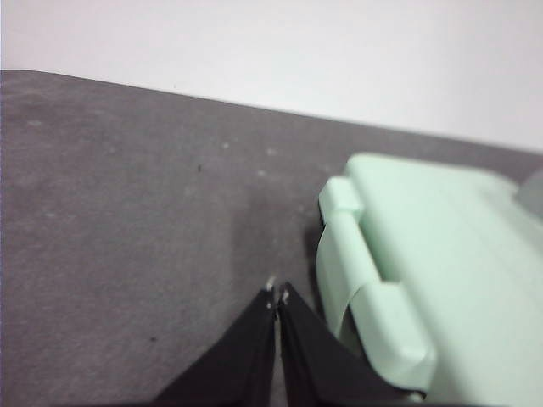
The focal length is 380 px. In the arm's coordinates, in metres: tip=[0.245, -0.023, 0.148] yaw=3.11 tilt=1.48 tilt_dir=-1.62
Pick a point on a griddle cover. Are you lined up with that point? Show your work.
Griddle cover: at (441, 255)
Where the gripper would land if lowered vertically: below the picture
Offset right in the picture ≈ 0.106 m
Offset up in the picture ≈ 0.098 m
Picture right, in the arm's axes = (cos(yaw), sin(yaw)) = (cos(3.11), sin(3.11)) = (-1.000, 0.032)
Picture up, in the arm's axes = (-sin(yaw), cos(yaw)) = (-0.032, -1.000)
Move = offset right × picture right + offset up × picture up = 0.106 × (-1.000, 0.032) + 0.098 × (-0.032, -1.000) = (-0.109, -0.095) m
Goal = tip + move = (0.245, -0.023) + (-0.109, -0.095) = (0.136, -0.118) m
Distance to move = √((-0.109)² + (-0.095)²) = 0.145 m
Lined up (within 0.02 m)? 0.145 ≥ 0.02, so no
